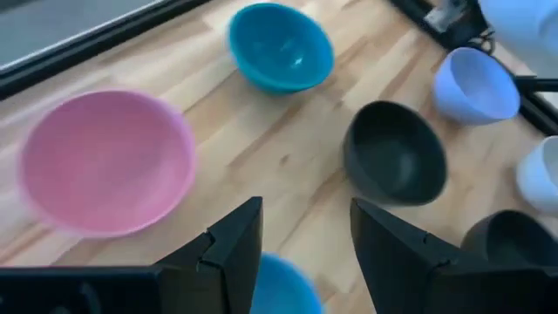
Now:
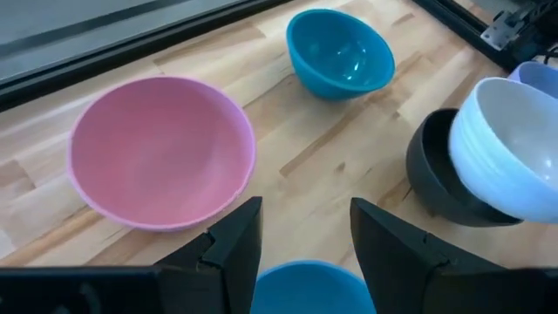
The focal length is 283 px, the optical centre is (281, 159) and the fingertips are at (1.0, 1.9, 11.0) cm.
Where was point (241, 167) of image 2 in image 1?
[185, 171]
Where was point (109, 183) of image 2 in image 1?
[59, 195]
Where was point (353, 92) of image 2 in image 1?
[293, 90]
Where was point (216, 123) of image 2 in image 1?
[161, 129]
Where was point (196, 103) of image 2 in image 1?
[140, 112]
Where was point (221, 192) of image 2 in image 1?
[168, 195]
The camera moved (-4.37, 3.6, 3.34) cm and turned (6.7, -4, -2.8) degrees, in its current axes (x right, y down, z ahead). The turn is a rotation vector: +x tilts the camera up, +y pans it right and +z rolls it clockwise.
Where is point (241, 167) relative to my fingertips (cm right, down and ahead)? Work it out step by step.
Match in image 1: (185, 171)
Lens distortion: small
Corrected for the turn = (185, 171) rotated by (-6.7, 4, 2.8) degrees = (204, 200)
Shift in x = 204 - 241 = -37 px
Pixels from centre = 204 - 281 = -77 px
Depth = (focal length * move right - pixels from centre * move ahead) / shift = (283 * (-4.37) - (-77) * 3.34) / (-37) = (-1236.71 - (-257.18)) / (-37) = -979.53 / (-37) = 26.5 cm
Right of the camera = (x - centre x) * depth / focal length = (241 - 281) * 26.5 / 283 = -3.7 cm
Down from the camera = (y - centre y) * depth / focal length = (167 - 159) * 26.5 / 283 = 0.7 cm
From the fingertips = (right, down, depth) - fingertips = (-3.7, 0.7, 26.5) - (1.0, 1.9, 11.0) = (-4.7, -1.2, 15.5) cm
Between the fingers? no
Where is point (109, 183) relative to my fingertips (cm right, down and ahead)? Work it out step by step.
Match in image 1: (59, 195)
Lens distortion: small
Corrected for the turn = (59, 195) rotated by (-6.7, 4, 2.8) degrees = (83, 216)
Shift in y = 216 - 183 = 33 px
Pixels from centre = 216 - 159 = 57 px
Depth = (focal length * move down - pixels from centre * move ahead) / shift = (283 * 3.6 - 57 * 3.34) / 33 = (1018.8 - 190.38) / 33 = 828.42 / 33 = 25.1 cm
Right of the camera ~ -15.4 cm
Down from the camera ~ 2.1 cm
From the fingertips = (right, down, depth) - fingertips = (-15.4, 2.1, 25.1) - (1.0, 1.9, 11.0) = (-16.4, 0.2, 14.1) cm
Between the fingers? no
